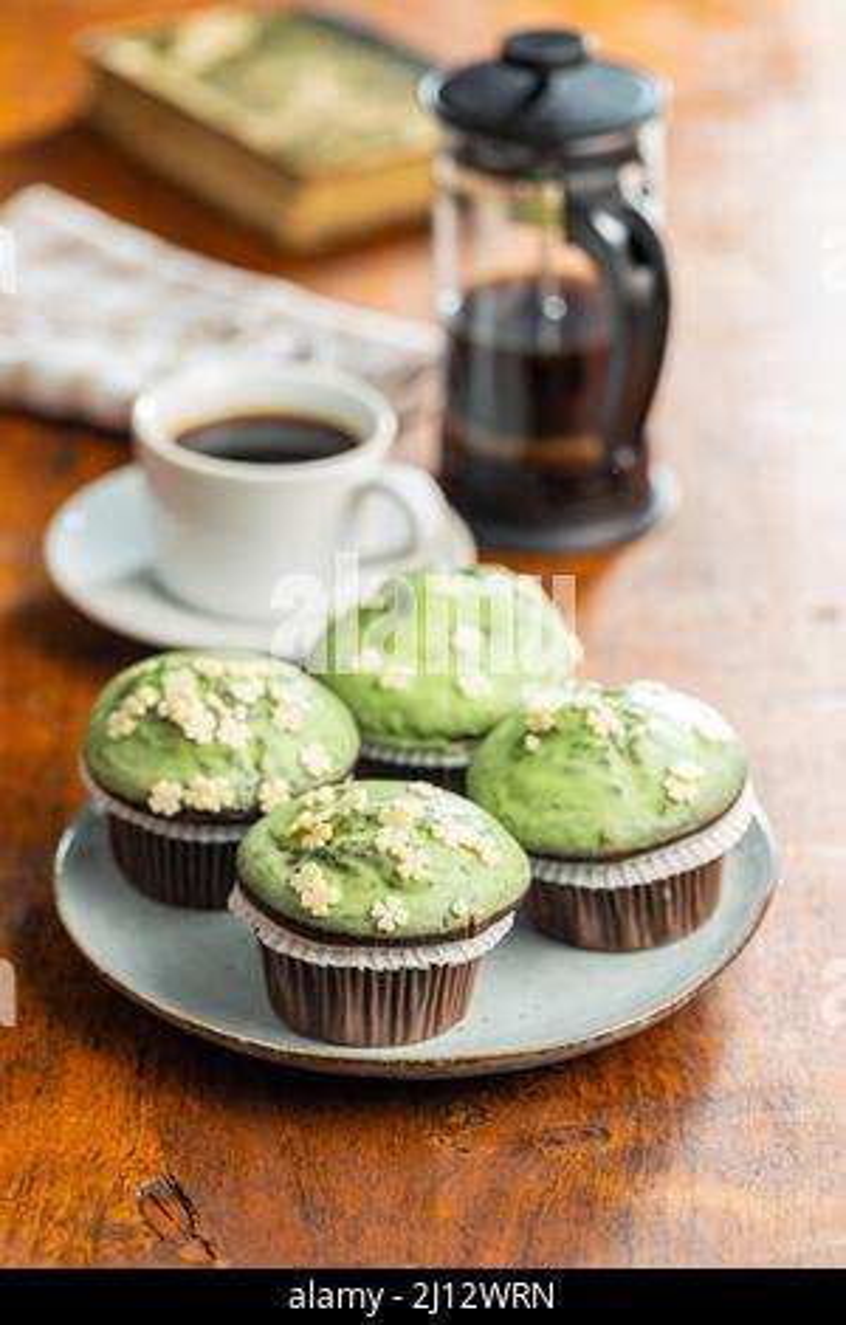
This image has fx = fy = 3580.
**What's the depth of the white paper muffin liner at (x=362, y=951) in this frame in centimeters? Just the number.**
94.3

**Give an estimate of the distance between the brown paper muffin liner at (x=368, y=982) and the white espresso cup at (x=269, y=497). (Unit: centimeters) Just the number.**
27.6

**Give an estimate of the overall length of the white paper muffin liner at (x=362, y=951). (Unit: centimeters) Just the number.**
7.0

**Would a 5.4 cm slot accommodate the white espresso cup at (x=269, y=497) widthwise?**
no

